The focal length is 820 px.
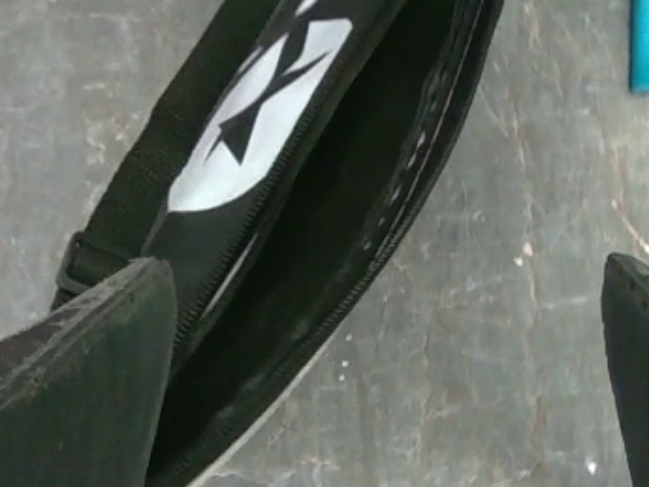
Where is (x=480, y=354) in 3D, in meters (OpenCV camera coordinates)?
(0.080, 0.056, 0.413)

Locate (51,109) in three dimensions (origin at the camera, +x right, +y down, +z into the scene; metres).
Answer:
(-0.155, -0.077, 0.474)

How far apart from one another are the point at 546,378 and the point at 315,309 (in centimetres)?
19.6

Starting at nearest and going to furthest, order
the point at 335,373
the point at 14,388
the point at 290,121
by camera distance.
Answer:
the point at 14,388, the point at 290,121, the point at 335,373

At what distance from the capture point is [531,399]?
0.406 meters

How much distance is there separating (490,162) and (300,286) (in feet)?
0.648

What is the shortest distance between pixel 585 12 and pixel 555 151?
0.077 m

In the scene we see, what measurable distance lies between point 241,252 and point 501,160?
0.694 ft

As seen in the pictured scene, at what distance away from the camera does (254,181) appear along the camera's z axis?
0.816 ft

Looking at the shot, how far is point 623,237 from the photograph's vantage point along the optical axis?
0.401 meters

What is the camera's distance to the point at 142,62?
464 mm

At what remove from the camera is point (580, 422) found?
40.0 cm

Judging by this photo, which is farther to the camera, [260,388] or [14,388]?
[260,388]

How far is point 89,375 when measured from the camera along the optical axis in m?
0.110

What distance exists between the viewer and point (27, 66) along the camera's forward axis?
1.575 ft

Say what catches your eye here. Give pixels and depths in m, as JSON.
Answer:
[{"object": "bag", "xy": [339, 98], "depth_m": 0.247}]

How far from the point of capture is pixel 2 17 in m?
0.486

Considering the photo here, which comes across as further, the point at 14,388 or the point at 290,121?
the point at 290,121
